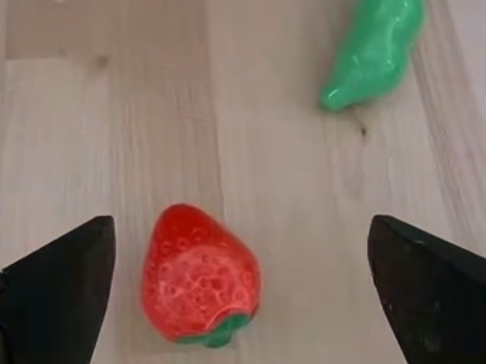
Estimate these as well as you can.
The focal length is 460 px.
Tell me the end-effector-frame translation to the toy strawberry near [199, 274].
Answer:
7mm left, 28mm down, 27mm forward
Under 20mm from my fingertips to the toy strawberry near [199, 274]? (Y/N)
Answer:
N
